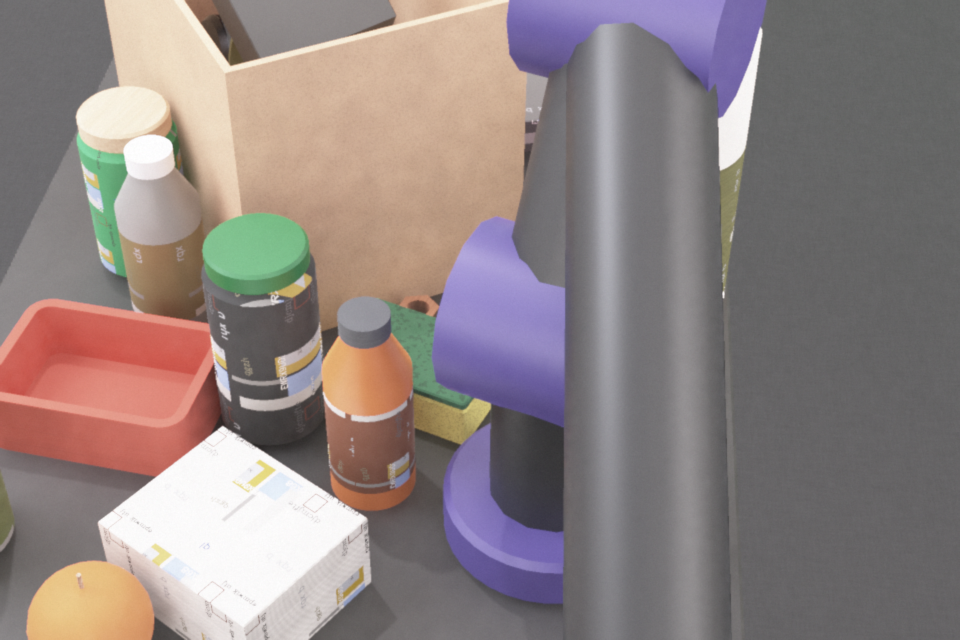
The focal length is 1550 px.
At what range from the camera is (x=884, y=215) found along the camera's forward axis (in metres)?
2.380

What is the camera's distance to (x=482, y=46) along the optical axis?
0.975 meters

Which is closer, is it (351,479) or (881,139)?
(351,479)

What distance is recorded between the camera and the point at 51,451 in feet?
3.174

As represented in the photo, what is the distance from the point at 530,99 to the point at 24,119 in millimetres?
1562

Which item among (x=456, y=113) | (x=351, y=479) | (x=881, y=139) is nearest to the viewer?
(x=351, y=479)

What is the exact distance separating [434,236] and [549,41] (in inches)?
12.03

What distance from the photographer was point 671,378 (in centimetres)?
69.1

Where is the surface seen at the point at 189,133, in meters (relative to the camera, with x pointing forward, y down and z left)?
(1.038, -0.125, 0.194)

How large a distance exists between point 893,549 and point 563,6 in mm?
1294

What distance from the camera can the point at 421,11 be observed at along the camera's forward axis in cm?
112.6

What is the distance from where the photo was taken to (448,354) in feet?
2.654

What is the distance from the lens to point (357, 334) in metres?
0.860

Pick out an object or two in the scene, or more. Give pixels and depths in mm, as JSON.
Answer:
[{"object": "jar", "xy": [264, 327], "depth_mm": 907}, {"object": "tray", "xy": [110, 379], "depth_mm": 1020}]

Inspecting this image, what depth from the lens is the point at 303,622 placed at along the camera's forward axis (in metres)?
0.855

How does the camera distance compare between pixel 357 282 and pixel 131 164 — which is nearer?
pixel 131 164

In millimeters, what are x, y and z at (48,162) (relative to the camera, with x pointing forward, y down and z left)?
(2470, -251, 687)

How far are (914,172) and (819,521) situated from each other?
77.9 centimetres
